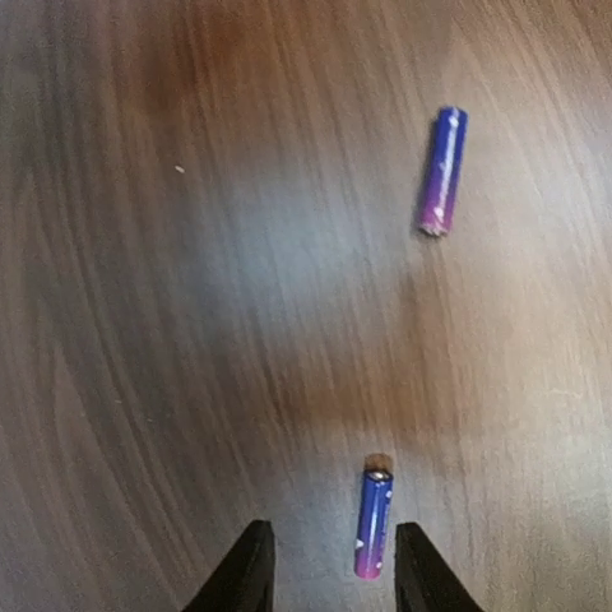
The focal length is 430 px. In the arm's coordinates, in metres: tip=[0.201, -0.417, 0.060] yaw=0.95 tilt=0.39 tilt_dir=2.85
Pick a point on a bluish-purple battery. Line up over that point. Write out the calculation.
Bluish-purple battery: pixel (376, 490)
Spot straight below the gripper: (353, 461)
Error right in the image: about 0.009 m
Error up in the image: about -0.007 m
Image right, in the arm's axes = (cos(yaw), sin(yaw)) = (cos(0.95), sin(0.95)) = (0.582, 0.813)
Image up, in the arm's axes = (-sin(yaw), cos(yaw)) = (-0.813, 0.582)
Move = error right * image right + error up * image up = 0.009 * (0.582, 0.813) + (-0.007) * (-0.813, 0.582) = (0.011, 0.003) m
Target = tip + move = (0.201, -0.417) + (0.011, 0.003) = (0.212, -0.414) m
Length of the move = sqrt(0.011^2 + 0.003^2) = 0.011 m
Lined up to begin with (within 0.02 m)? 0.011 < 0.02, so yes
